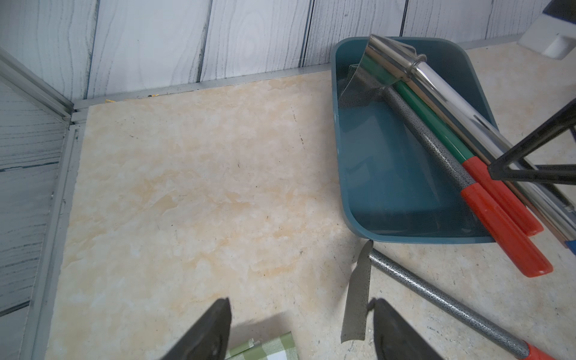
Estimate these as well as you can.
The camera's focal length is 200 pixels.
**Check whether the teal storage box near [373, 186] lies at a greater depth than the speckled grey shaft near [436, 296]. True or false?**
true

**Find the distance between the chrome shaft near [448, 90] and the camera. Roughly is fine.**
about 283 mm

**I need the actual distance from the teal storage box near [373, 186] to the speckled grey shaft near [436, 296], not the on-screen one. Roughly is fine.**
about 166 mm

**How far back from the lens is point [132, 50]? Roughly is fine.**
about 368 mm

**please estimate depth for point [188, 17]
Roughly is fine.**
about 348 mm

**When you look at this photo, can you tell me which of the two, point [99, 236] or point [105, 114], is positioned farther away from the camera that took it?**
point [105, 114]

